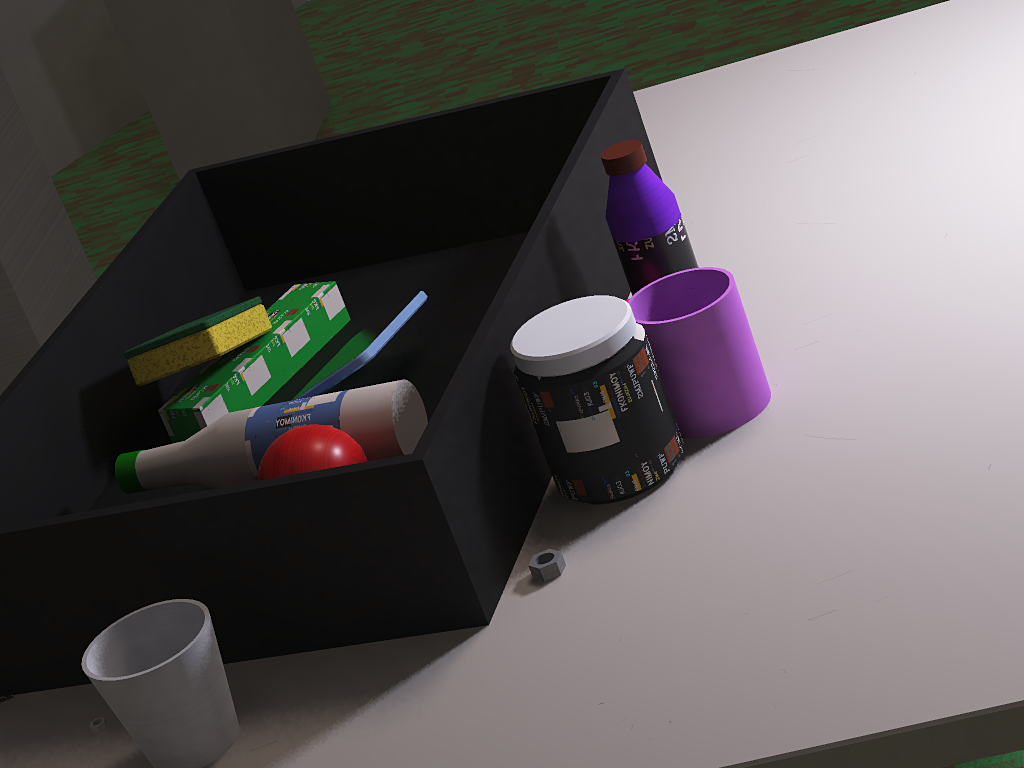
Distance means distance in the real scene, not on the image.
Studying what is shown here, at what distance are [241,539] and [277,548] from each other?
0.91 inches

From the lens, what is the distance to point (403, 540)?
143.6cm

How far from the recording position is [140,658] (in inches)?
57.04

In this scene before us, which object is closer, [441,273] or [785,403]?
[785,403]

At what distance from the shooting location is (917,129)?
6.281 feet

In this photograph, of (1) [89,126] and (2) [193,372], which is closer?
(2) [193,372]

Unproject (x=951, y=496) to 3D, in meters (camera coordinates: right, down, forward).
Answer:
(0.259, 0.066, 1.407)

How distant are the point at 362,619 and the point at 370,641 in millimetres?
17

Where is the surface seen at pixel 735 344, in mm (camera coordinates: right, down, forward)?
(145, -26, 1554)

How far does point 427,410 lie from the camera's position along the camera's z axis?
174.6 centimetres

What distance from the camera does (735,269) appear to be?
1793 mm

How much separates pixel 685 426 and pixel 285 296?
0.48 m

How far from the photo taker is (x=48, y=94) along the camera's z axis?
18.344 ft

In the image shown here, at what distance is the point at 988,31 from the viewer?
2.05m

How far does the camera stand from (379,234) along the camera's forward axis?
2025 millimetres

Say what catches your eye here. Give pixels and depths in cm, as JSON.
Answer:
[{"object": "jar", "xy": [596, 400], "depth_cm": 149.8}, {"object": "mug", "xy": [703, 350], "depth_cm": 154.5}]

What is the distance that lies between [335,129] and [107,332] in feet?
11.10

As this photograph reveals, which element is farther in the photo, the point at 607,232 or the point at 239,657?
the point at 607,232
